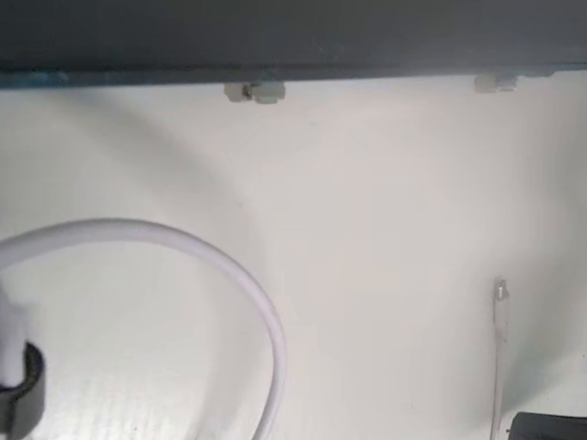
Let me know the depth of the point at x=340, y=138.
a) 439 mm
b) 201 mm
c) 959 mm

b

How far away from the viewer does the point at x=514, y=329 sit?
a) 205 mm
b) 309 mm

b

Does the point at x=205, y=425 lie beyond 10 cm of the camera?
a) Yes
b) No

a

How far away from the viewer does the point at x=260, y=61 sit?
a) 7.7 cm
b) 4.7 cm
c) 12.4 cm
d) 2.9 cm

c

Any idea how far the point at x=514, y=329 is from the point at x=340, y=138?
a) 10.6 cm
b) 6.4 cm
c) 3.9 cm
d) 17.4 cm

d

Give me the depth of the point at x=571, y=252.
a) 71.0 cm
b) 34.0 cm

b

